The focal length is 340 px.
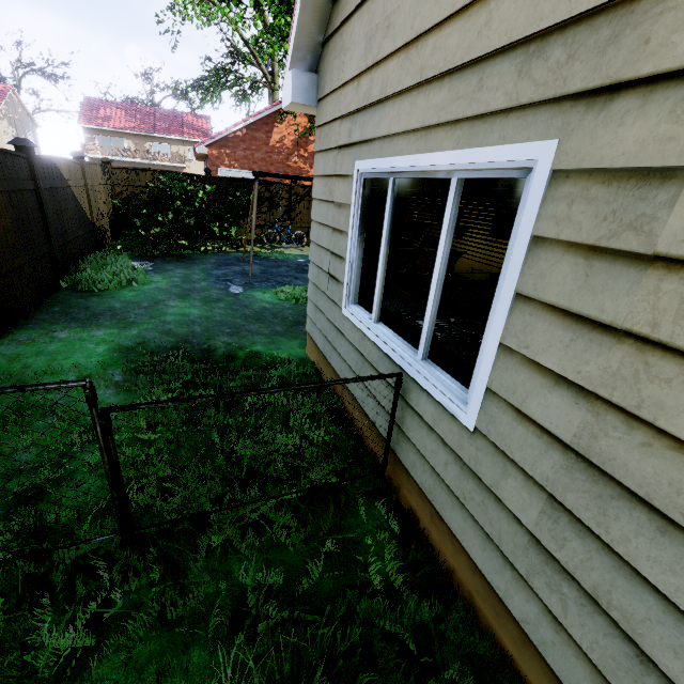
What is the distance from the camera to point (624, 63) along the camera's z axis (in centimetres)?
111

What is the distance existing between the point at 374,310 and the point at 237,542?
199cm

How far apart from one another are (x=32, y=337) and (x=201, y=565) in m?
4.27

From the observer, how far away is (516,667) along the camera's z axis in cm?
174

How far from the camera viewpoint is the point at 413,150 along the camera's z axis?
221 centimetres

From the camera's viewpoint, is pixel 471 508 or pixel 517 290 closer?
pixel 517 290

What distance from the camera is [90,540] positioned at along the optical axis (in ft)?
6.91

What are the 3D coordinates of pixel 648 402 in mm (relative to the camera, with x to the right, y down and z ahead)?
(996, 196, 1112)

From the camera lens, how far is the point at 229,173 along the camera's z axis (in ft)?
63.9

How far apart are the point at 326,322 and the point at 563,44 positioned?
3093mm

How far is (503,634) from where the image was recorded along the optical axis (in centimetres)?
181

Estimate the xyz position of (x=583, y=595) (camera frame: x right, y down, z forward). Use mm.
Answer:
(968, 1020, 1374)

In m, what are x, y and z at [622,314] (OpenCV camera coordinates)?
(0.95, -0.09, 1.16)

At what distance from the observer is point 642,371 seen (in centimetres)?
112

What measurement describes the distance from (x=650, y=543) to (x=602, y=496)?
18 cm

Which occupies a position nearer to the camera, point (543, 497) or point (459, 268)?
point (543, 497)

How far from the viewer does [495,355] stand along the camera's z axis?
169 cm

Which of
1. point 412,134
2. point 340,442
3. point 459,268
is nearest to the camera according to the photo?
point 412,134

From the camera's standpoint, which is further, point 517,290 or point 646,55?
point 517,290

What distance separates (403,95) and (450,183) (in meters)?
0.73

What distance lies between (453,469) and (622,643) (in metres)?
0.95

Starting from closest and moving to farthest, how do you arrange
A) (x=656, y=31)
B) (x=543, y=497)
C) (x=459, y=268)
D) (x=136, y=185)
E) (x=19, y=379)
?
(x=656, y=31)
(x=543, y=497)
(x=19, y=379)
(x=459, y=268)
(x=136, y=185)

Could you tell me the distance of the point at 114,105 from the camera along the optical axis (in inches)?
1582
